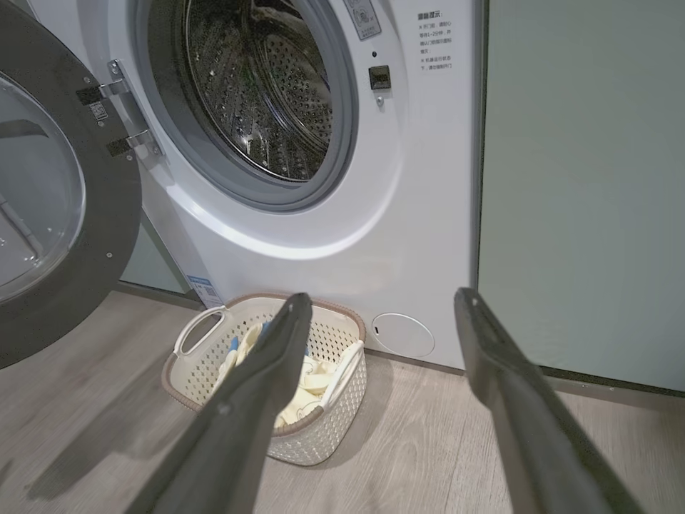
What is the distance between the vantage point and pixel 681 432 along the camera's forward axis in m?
0.436

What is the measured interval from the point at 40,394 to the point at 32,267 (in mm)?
520

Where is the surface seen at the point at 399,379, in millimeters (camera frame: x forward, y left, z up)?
(611, -102, -217)

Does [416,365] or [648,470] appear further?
[416,365]

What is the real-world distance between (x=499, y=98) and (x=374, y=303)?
1.130 feet

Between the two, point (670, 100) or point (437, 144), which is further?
point (437, 144)

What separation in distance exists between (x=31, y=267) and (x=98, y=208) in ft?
0.349

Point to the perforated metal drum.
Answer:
[265,93]

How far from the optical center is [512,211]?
36.3 centimetres

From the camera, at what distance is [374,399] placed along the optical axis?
592mm

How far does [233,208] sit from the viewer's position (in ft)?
1.931

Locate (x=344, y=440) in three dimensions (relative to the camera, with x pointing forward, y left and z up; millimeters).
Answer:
(545, -3, -285)

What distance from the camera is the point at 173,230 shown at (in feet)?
2.260

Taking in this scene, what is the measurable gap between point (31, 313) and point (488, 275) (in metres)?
0.589

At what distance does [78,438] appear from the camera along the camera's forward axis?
2.222ft

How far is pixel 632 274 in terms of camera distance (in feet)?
1.129

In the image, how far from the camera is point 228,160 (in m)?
0.576

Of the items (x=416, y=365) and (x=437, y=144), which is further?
(x=416, y=365)
